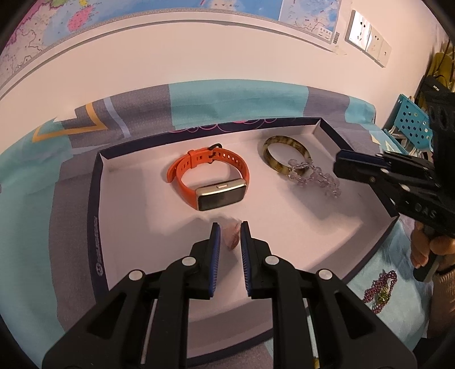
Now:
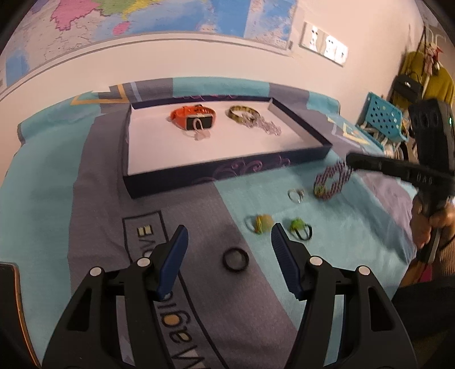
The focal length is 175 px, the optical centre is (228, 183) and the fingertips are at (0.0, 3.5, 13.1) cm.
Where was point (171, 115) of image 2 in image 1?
[170, 170]
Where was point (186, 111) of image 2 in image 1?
[195, 161]
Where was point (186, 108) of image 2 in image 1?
[195, 154]
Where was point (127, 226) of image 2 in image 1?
out of view
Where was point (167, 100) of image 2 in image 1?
[162, 138]
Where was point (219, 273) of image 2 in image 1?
out of view
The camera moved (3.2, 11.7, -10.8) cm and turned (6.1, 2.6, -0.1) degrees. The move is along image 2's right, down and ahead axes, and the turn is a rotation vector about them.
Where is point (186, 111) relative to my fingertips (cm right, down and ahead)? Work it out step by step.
Match in image 1: (195, 161)
Lens distortion: too large to triangulate
Estimated depth ≈ 27.4 cm
Right of the camera ≈ -7.2 cm
Down from the camera ≈ -12.2 cm
From the fingertips = (right, down, depth) - fingertips = (-7.2, -12.2, 27.4) - (0.0, 3.5, 13.1) = (-7.2, -15.7, 14.3) cm
Between the fingers? no
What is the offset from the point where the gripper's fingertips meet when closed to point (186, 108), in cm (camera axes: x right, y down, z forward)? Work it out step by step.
Match in image 1: (195, 154)
Lens distortion: too large to triangulate
Estimated depth ≈ 27.2 cm
Right of the camera ≈ -7.1 cm
Down from the camera ≈ -12.8 cm
From the fingertips = (right, down, depth) - fingertips = (-7.1, -12.8, 27.2) - (0.0, 3.5, 13.1) = (-7.1, -16.3, 14.1) cm
Between the fingers? no
